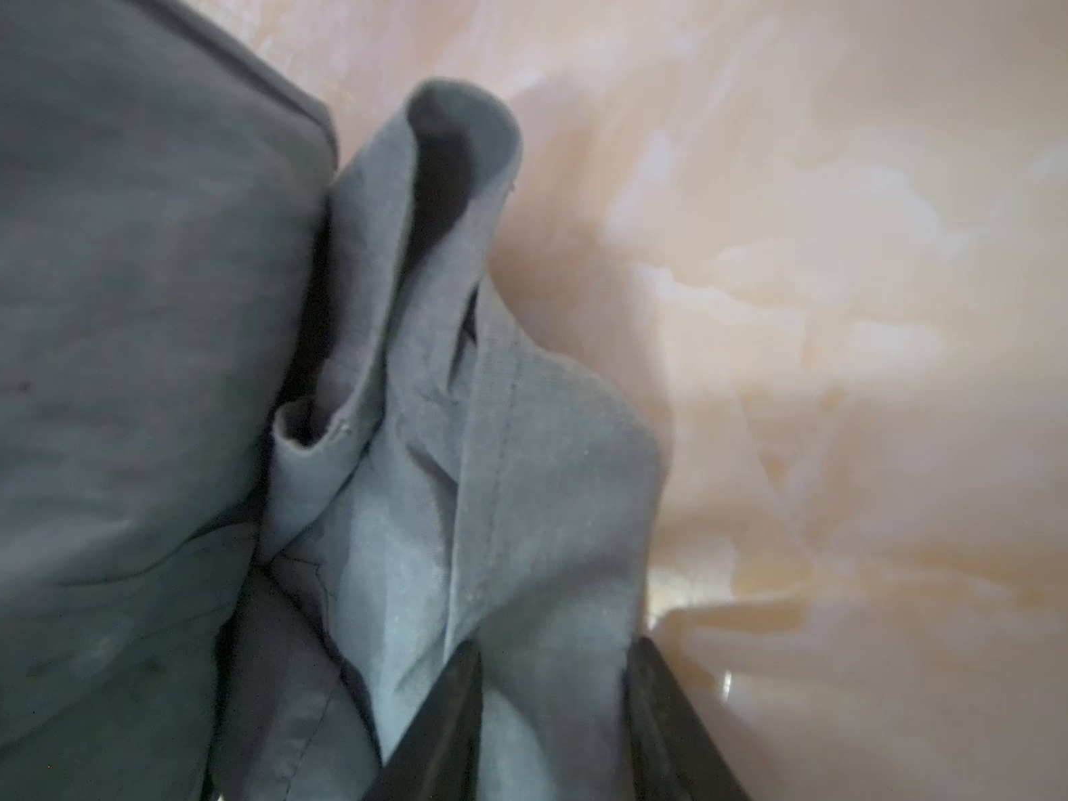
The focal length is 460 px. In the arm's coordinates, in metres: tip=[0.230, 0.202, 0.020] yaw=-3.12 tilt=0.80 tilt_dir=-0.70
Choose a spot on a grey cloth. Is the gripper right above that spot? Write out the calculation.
Grey cloth: pixel (125, 218)
Where the gripper would land: (547, 668)
Offset right in the image ≈ -0.052 m
Offset up in the image ≈ 0.083 m
Image right, in the arm's axes = (cos(yaw), sin(yaw)) = (cos(-3.12), sin(-3.12)) = (-1.000, -0.022)
Image up, in the arm's axes = (-sin(yaw), cos(yaw)) = (0.022, -1.000)
Move = offset right * image right + offset up * image up = -0.052 * (-1.000, -0.022) + 0.083 * (0.022, -1.000) = (0.054, -0.082) m
New position = tip + move = (0.230, 0.202) + (0.054, -0.082) = (0.284, 0.120) m
Distance to move = sqrt(0.054^2 + (-0.082)^2) = 0.098 m
Lined up (within 0.02 m)? 0.098 >= 0.02, so no
